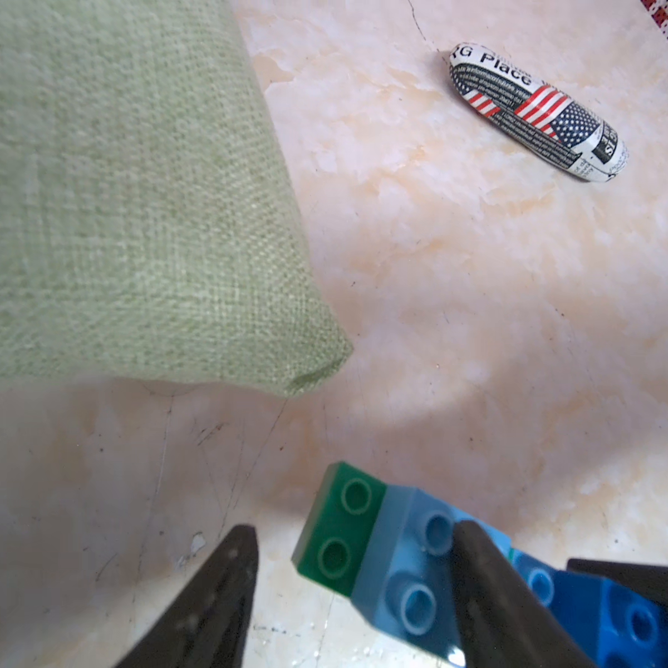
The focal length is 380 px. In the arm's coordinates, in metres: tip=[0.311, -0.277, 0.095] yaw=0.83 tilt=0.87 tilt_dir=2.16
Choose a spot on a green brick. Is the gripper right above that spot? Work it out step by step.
Green brick: pixel (343, 538)
Where the gripper would land: (339, 536)
Error right in the image ≈ 0.001 m
Error up in the image ≈ 0.000 m
Image right, in the arm's axes = (cos(yaw), sin(yaw)) = (cos(0.83), sin(0.83)) = (0.675, 0.738)
Image up, in the arm's axes = (-sin(yaw), cos(yaw)) = (-0.738, 0.675)
Move = error right * image right + error up * image up = 0.001 * (0.675, 0.738) + 0.000 * (-0.738, 0.675) = (0.001, 0.001) m
Target = tip + move = (0.311, -0.277) + (0.001, 0.001) = (0.312, -0.276) m
Length of the move = sqrt(0.001^2 + 0.001^2) = 0.001 m
Lined up (within 0.02 m)? 0.001 < 0.02, so yes
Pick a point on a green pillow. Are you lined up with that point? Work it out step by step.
Green pillow: pixel (41, 202)
Where the gripper would land: (339, 536)
Error right in the image ≈ -0.072 m
Error up in the image ≈ 0.063 m
Image right, in the arm's axes = (cos(yaw), sin(yaw)) = (cos(0.83), sin(0.83)) = (0.675, 0.738)
Image up, in the arm's axes = (-sin(yaw), cos(yaw)) = (-0.738, 0.675)
Move = error right * image right + error up * image up = -0.072 * (0.675, 0.738) + 0.063 * (-0.738, 0.675) = (-0.095, -0.011) m
Target = tip + move = (0.311, -0.277) + (-0.095, -0.011) = (0.216, -0.288) m
Length of the move = sqrt((-0.095)^2 + (-0.011)^2) = 0.096 m
Lined up (within 0.02 m)? 0.096 >= 0.02, so no
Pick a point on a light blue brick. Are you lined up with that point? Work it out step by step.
Light blue brick: pixel (411, 572)
Where the gripper would land: (339, 536)
Error right in the image ≈ 0.015 m
Error up in the image ≈ -0.006 m
Image right, in the arm's axes = (cos(yaw), sin(yaw)) = (cos(0.83), sin(0.83)) = (0.675, 0.738)
Image up, in the arm's axes = (-sin(yaw), cos(yaw)) = (-0.738, 0.675)
Move = error right * image right + error up * image up = 0.015 * (0.675, 0.738) + (-0.006) * (-0.738, 0.675) = (0.015, 0.007) m
Target = tip + move = (0.311, -0.277) + (0.015, 0.007) = (0.326, -0.270) m
Length of the move = sqrt(0.015^2 + 0.007^2) = 0.017 m
Lined up (within 0.02 m)? 0.017 < 0.02, so yes
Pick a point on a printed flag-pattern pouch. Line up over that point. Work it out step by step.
Printed flag-pattern pouch: pixel (539, 113)
Where the gripper would land: (339, 536)
Error right in the image ≈ 0.162 m
Error up in the image ≈ 0.254 m
Image right, in the arm's axes = (cos(yaw), sin(yaw)) = (cos(0.83), sin(0.83)) = (0.675, 0.738)
Image up, in the arm's axes = (-sin(yaw), cos(yaw)) = (-0.738, 0.675)
Move = error right * image right + error up * image up = 0.162 * (0.675, 0.738) + 0.254 * (-0.738, 0.675) = (-0.078, 0.291) m
Target = tip + move = (0.311, -0.277) + (-0.078, 0.291) = (0.233, 0.014) m
Length of the move = sqrt((-0.078)^2 + 0.291^2) = 0.301 m
Lined up already (within 0.02 m)? 0.301 >= 0.02, so no
